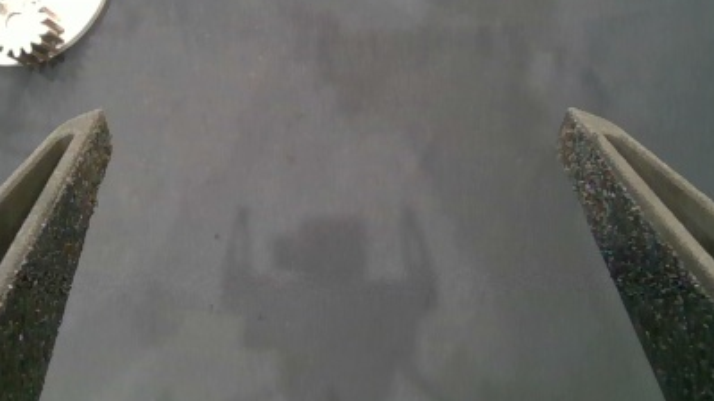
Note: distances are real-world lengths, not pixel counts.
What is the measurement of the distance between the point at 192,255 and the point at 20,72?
6.77 inches

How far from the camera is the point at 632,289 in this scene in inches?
4.20

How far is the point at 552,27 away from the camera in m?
0.38

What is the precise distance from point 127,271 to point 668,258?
33.9cm

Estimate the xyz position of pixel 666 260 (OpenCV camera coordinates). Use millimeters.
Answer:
(46, 9, 95)

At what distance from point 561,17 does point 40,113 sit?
0.35 metres

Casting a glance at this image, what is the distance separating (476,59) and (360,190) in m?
0.11

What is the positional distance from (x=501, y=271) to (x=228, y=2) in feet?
0.81

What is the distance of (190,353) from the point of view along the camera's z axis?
37.0 cm

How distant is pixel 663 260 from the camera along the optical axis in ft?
0.32

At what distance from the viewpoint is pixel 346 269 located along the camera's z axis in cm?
37.6

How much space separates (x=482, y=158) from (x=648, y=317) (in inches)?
11.15

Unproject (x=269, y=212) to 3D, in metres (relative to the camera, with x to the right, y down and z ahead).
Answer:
(-0.058, 0.007, 0.373)

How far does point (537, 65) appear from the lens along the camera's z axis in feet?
1.25

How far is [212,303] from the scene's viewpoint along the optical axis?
0.37 meters

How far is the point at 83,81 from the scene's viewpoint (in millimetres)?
365

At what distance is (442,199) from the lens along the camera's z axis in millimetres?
379

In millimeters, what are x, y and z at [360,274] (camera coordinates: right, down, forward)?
(1, 46, 376)
